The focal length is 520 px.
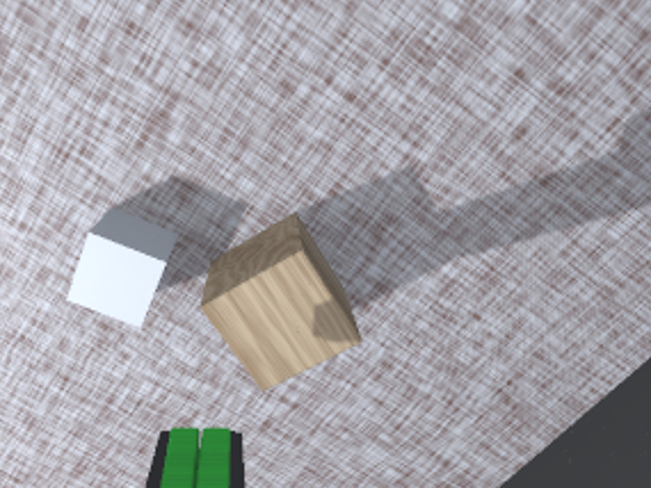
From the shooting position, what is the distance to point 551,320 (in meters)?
0.209

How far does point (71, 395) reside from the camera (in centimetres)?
19.9

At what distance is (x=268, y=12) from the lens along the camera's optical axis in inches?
6.15

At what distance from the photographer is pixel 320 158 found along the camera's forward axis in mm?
175

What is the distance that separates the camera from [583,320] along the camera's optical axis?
0.691 ft

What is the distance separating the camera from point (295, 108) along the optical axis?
16.8 centimetres

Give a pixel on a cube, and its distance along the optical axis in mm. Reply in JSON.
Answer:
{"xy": [279, 304], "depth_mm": 154}

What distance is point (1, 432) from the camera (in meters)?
0.201

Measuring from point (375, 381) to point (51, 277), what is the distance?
5.20 inches

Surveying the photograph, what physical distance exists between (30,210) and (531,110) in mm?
172

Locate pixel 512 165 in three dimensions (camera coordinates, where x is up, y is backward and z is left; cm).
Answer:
(2.7, -18.5, -6.0)

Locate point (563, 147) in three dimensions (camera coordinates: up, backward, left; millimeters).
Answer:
(32, -184, -75)

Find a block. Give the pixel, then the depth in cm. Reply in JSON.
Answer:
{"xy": [122, 267], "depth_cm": 15.4}

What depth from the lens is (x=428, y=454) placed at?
0.228 metres
